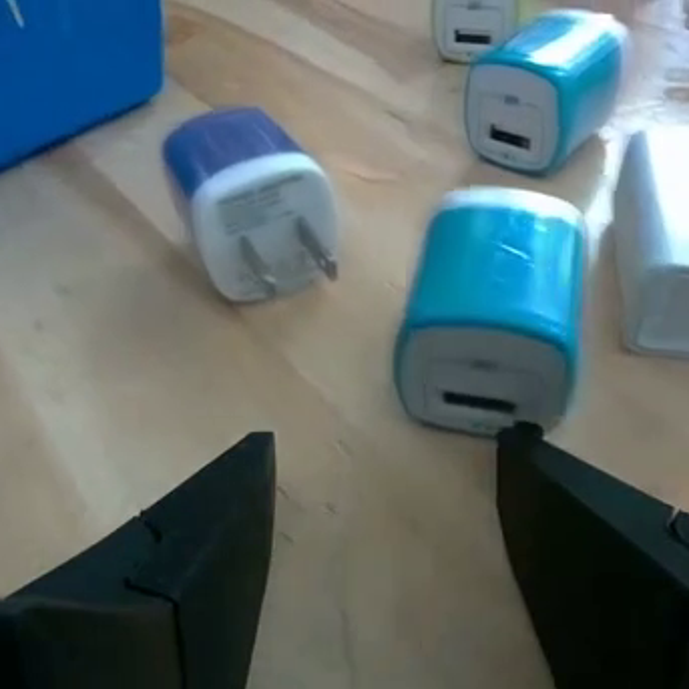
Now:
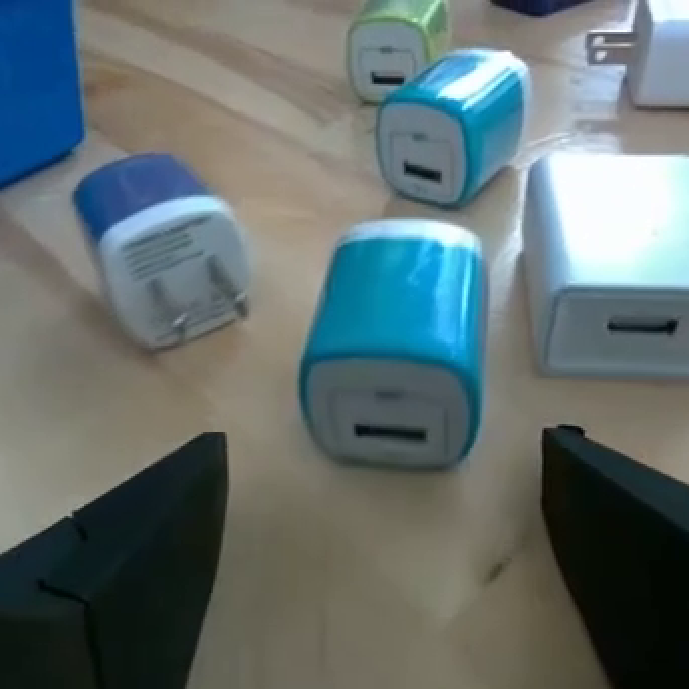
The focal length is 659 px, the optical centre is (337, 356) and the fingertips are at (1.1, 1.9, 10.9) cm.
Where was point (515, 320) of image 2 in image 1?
[602, 294]
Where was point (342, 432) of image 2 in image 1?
[431, 399]
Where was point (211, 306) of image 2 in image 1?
[299, 265]
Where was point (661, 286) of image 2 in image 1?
out of view
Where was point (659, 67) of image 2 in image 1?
out of view
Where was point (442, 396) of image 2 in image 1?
[538, 370]
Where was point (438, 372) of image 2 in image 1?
[537, 346]
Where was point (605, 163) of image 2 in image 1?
out of view
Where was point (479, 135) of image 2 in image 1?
[573, 102]
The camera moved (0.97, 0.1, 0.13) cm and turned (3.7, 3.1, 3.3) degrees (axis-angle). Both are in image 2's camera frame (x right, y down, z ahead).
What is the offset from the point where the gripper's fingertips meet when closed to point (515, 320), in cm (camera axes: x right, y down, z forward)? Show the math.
Same point in image 1: (602, 294)
Lens distortion: small
Without the rotation = (602, 294) rotated by (-3.7, -3.1, -3.3) degrees = (558, 324)
Shift in x = 558 - 515 = 43 px
Pixels from centre = 558 - 337 = 221 px
Depth = (focal length * move right - pixels from centre * move ahead) / shift = (659 * 0.97 - 221 * 0.13) / 43 = (639.23 - 28.73) / 43 = 610.5 / 43 = 14.2 cm
Right of the camera = (x - centre x) * depth / focal length = (515 - 337) * 14.2 / 659 = 3.8 cm
Down from the camera = (y - centre y) * depth / focal length = (320 - 356) * 14.2 / 659 = -0.8 cm
From the fingertips = (right, down, depth) - fingertips = (3.8, -0.8, 14.2) - (1.1, 1.9, 10.9) = (2.7, -2.7, 3.3) cm
Would closing now pinch that exact spot? no
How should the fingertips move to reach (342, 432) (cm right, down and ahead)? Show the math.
Same point in image 1: (431, 399)
Lens distortion: small
Without the rotation = (431, 399) rotated by (-3.7, -3.1, -3.3) degrees = (399, 437)
Shift in x = 399 - 342 = 57 px
Pixels from centre = 399 - 337 = 62 px
Depth = (focal length * move right - pixels from centre * move ahead) / shift = (659 * 0.97 - 62 * 0.13) / 57 = (639.23 - 8.06) / 57 = 631.17 / 57 = 11.1 cm
Right of the camera = (x - centre x) * depth / focal length = (342 - 337) * 11.1 / 659 = 0.1 cm
Down from the camera = (y - centre y) * depth / focal length = (432 - 356) * 11.1 / 659 = 1.3 cm
From the fingertips = (right, down, depth) - fingertips = (0.1, 1.3, 11.1) - (1.1, 1.9, 10.9) = (-1.0, -0.6, 0.2) cm
Would closing now pinch that exact spot? yes
